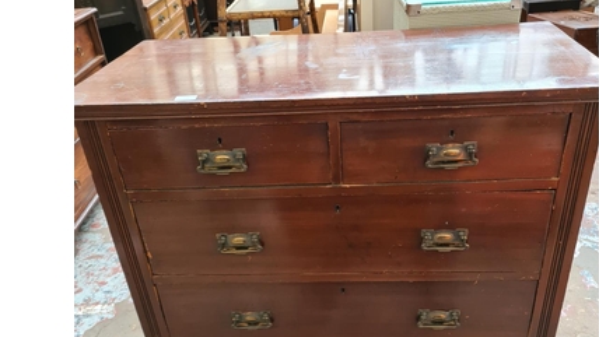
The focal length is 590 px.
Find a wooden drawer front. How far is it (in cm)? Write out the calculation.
Pixel: (347, 234)
Endpoints: (146, 238), (545, 230)
Span in pixels = √((545 − 146)² + (238 − 230)²) = 399 px
Real span ≈ 86.0 cm
Distance = focal length × real span ÷ span in pixels = 590 × 86.0 ÷ 399 = 127.2 cm
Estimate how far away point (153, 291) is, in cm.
137.4
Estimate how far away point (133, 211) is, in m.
1.273
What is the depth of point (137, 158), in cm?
121.3
